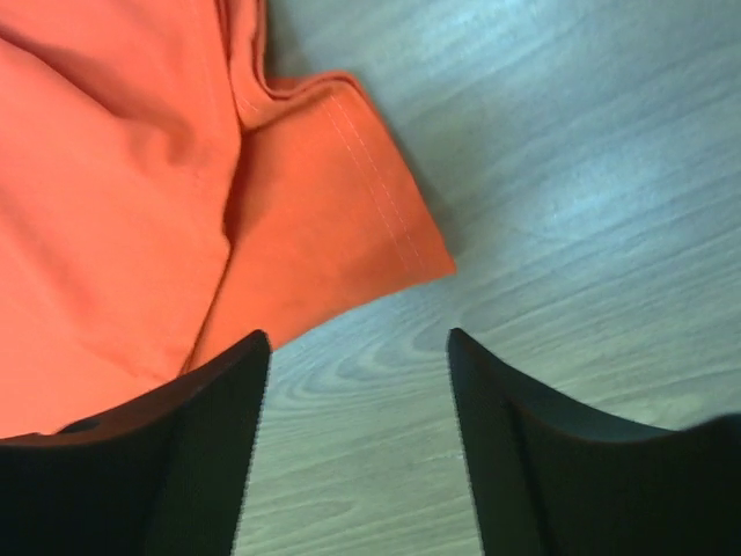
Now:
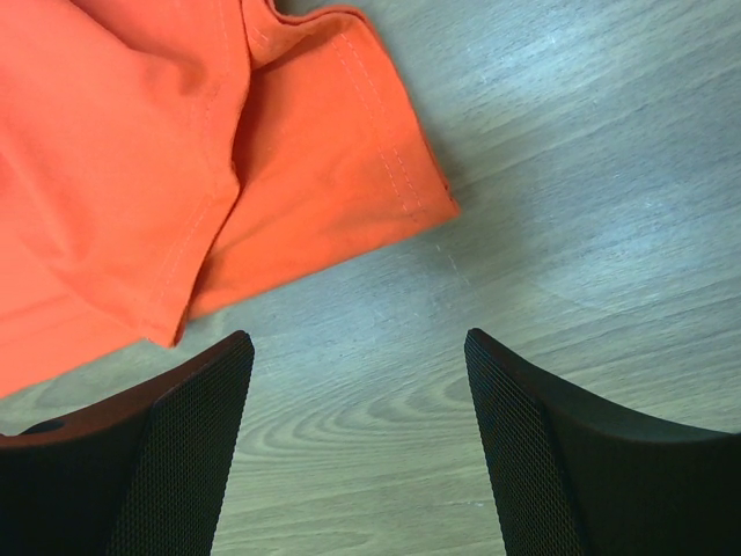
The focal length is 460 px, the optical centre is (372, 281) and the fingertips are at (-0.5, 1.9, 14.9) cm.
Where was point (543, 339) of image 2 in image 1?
[507, 276]
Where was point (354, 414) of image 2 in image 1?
[323, 377]
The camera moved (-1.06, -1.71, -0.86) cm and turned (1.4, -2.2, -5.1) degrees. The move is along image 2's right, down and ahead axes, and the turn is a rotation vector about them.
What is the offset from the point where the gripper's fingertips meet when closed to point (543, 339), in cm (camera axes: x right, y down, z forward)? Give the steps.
Same point in image 1: (507, 276)
Lens distortion: small
Corrected for the turn = (507, 276) rotated by (-1.4, 2.2, 5.1) degrees = (526, 300)
Shift in y = 300 - 339 = -39 px
Pixels from centre = 300 - 281 = 19 px
Depth = (focal length * move down - pixels from centre * move ahead) / shift = (460 * (-1.71) - 19 * (-0.86)) / (-39) = (-786.6 - (-16.34)) / (-39) = -770.26 / (-39) = 19.8 cm
Right of the camera = (x - centre x) * depth / focal length = (543 - 372) * 19.8 / 460 = 7.4 cm
Down from the camera = (y - centre y) * depth / focal length = (339 - 281) * 19.8 / 460 = 2.5 cm
Offset = (right, down, depth) - fingertips = (7.4, 2.5, 19.8) - (-0.5, 1.9, 14.9) = (7.9, 0.6, 4.9) cm
Between the fingers? no
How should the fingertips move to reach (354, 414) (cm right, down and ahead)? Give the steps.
Same point in image 1: (323, 377)
Lens distortion: small
Corrected for the turn = (323, 377) rotated by (-1.4, 2.2, 5.1) degrees = (332, 384)
Shift in y = 384 - 414 = -30 px
Pixels from centre = 384 - 281 = 103 px
Depth = (focal length * move down - pixels from centre * move ahead) / shift = (460 * (-1.71) - 103 * (-0.86)) / (-30) = (-786.6 - (-88.58)) / (-30) = -698.02 / (-30) = 23.3 cm
Right of the camera = (x - centre x) * depth / focal length = (354 - 372) * 23.3 / 460 = -0.9 cm
Down from the camera = (y - centre y) * depth / focal length = (414 - 281) * 23.3 / 460 = 6.7 cm
Offset = (right, down, depth) - fingertips = (-0.9, 6.7, 23.3) - (-0.5, 1.9, 14.9) = (-0.4, 4.8, 8.4) cm
Between the fingers? no
